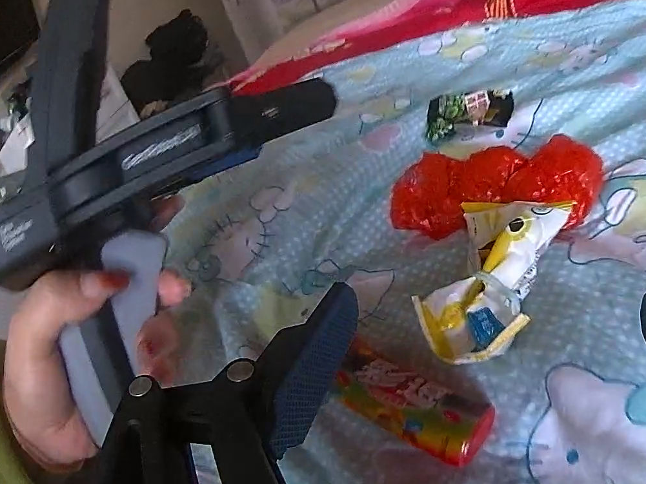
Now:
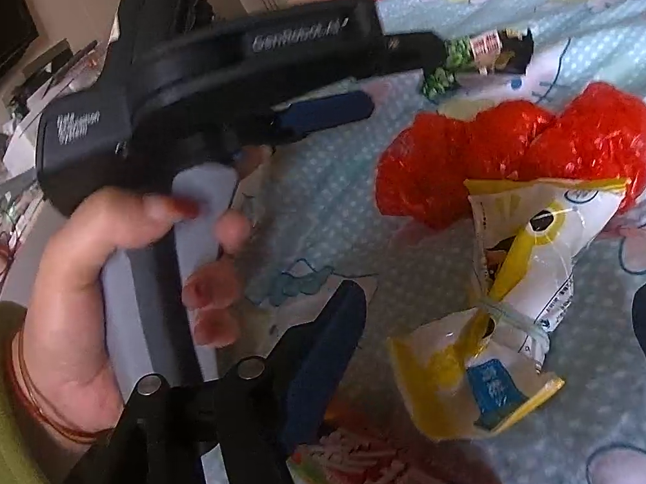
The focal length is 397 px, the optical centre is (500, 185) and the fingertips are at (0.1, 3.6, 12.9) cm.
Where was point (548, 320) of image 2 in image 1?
[520, 290]
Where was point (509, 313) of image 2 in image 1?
[494, 282]
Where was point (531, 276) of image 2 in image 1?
[509, 260]
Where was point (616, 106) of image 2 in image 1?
[570, 152]
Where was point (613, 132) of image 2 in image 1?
[567, 170]
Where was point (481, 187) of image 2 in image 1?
[473, 207]
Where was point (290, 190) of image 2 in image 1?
[323, 205]
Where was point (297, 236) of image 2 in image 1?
[324, 241]
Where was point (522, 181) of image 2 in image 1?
[503, 203]
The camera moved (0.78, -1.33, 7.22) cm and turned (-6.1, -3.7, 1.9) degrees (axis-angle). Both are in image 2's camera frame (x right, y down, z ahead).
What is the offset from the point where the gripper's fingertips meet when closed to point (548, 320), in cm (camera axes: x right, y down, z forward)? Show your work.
Same point in image 1: (520, 290)
Lens distortion: small
Without the rotation = (520, 290) rotated by (6.1, 3.7, -1.9) degrees = (548, 245)
Shift in y = 245 - 320 = -75 px
Pixels from centre = 245 - 185 = 60 px
Depth = (focal length * move down - pixels from centre * move ahead) / shift = (397 * (-1.33) - 60 * 7.22) / (-75) = (-528.01 - 433.2) / (-75) = -961.21 / (-75) = 12.8 cm
Right of the camera ~ 1.6 cm
Down from the camera ~ 4.6 cm
From the fingertips = (right, down, depth) - fingertips = (1.6, 4.6, 12.8) - (0.1, 3.6, 12.9) = (1.5, 1.0, -0.1) cm
Between the fingers? yes
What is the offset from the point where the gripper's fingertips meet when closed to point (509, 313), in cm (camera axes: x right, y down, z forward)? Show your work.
Same point in image 1: (494, 282)
Lens distortion: small
Without the rotation = (494, 282) rotated by (6.1, 3.7, -1.9) degrees = (522, 238)
Shift in y = 238 - 313 = -75 px
Pixels from centre = 238 - 185 = 53 px
Depth = (focal length * move down - pixels from centre * move ahead) / shift = (397 * (-1.33) - 53 * 7.22) / (-75) = (-528.01 - 382.66) / (-75) = -910.67 / (-75) = 12.1 cm
Right of the camera ~ 0.3 cm
Down from the camera ~ 4.1 cm
From the fingertips = (right, down, depth) - fingertips = (0.3, 4.1, 12.1) - (0.1, 3.6, 12.9) = (0.2, 0.5, -0.8) cm
Between the fingers? yes
